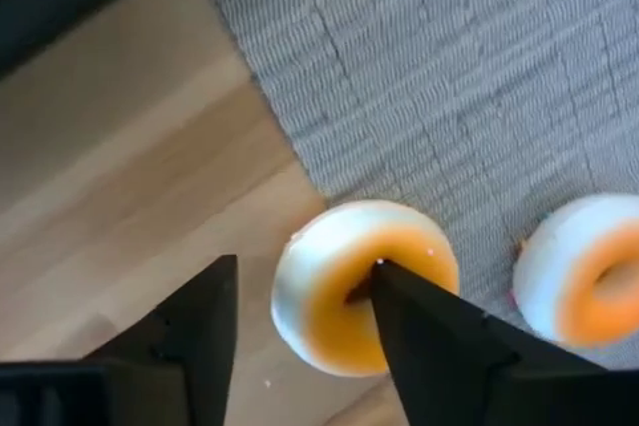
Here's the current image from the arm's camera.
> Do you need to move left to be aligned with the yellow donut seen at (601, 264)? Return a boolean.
false
